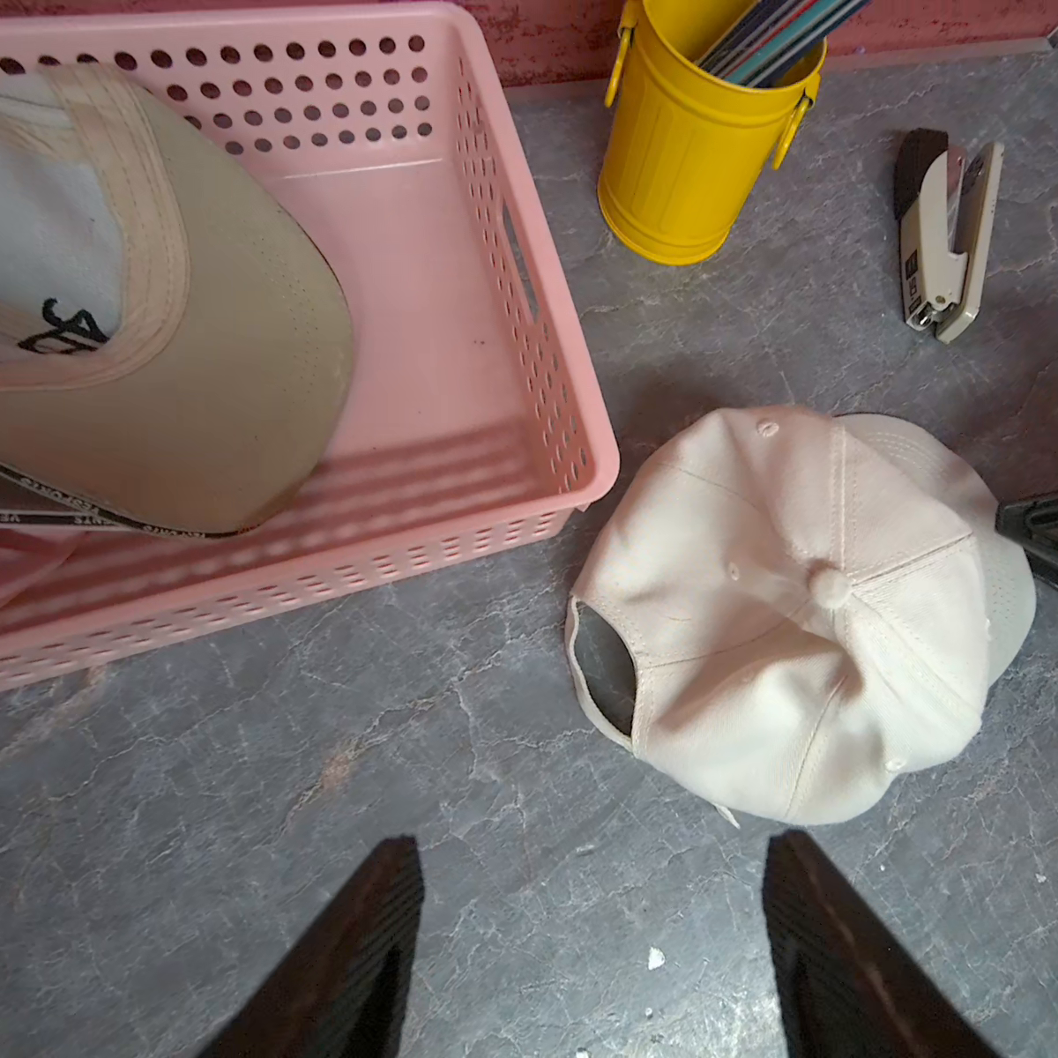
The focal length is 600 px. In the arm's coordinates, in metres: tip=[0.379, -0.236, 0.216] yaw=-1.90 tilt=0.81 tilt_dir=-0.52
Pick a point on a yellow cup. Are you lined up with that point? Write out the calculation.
Yellow cup: pixel (696, 130)
Going straight down, the gripper lands at: (513, 778)
Gap right in the picture ~ 0.075 m
Gap up in the picture ~ 0.287 m
Picture right, in the arm's axes = (cos(yaw), sin(yaw)) = (cos(-1.90), sin(-1.90)) = (-0.323, -0.946)
Picture up, in the arm's axes = (-sin(yaw), cos(yaw)) = (0.946, -0.323)
Move = gap right * picture right + gap up * picture up = 0.075 * (-0.323, -0.946) + 0.287 * (0.946, -0.323) = (0.247, -0.164) m
Goal = tip + move = (0.379, -0.236) + (0.247, -0.164) = (0.626, -0.400) m
Length of the move = sqrt(0.247**2 + (-0.164)**2) = 0.296 m
Lined up (within 0.02 m)? 0.296 >= 0.02, so no
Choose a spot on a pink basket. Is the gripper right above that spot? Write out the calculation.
Pink basket: pixel (355, 100)
Going straight down, the gripper lands at: (513, 778)
Gap right in the picture ~ -0.099 m
Gap up in the picture ~ 0.322 m
Picture right, in the arm's axes = (cos(yaw), sin(yaw)) = (cos(-1.90), sin(-1.90)) = (-0.323, -0.946)
Picture up, in the arm's axes = (-sin(yaw), cos(yaw)) = (0.946, -0.323)
Move = gap right * picture right + gap up * picture up = -0.099 * (-0.323, -0.946) + 0.322 * (0.946, -0.323) = (0.337, -0.010) m
Goal = tip + move = (0.379, -0.236) + (0.337, -0.010) = (0.716, -0.246) m
Length of the move = sqrt(0.337**2 + (-0.010)**2) = 0.337 m
Lined up (within 0.02 m)? 0.337 >= 0.02, so no
